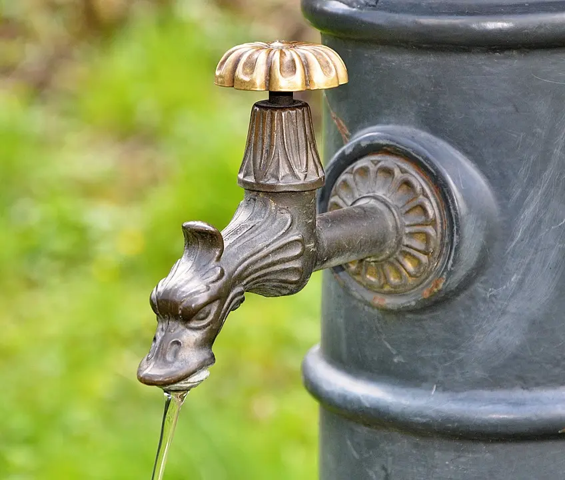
What does the decorative rosette medallion at pixel x=409, y=221 measure across (centimetres)?
About 7.5 centimeters.
Let's figure out how wide the spout mouth at pixel x=176, y=357 is. [centimetres]
About 3.2 centimeters.
What's the biggest dimension of the brass tap handle (centimetres)?
About 6.0 centimeters.
how long is the dragon head spout
[centimetres]
About 7.6 centimeters.
Would you mind estimating how wide the faucet neck is (centimetres)?
About 4.2 centimeters.
The dragon head spout — how wide is it in reality (centimetres)?
About 3.6 centimeters.
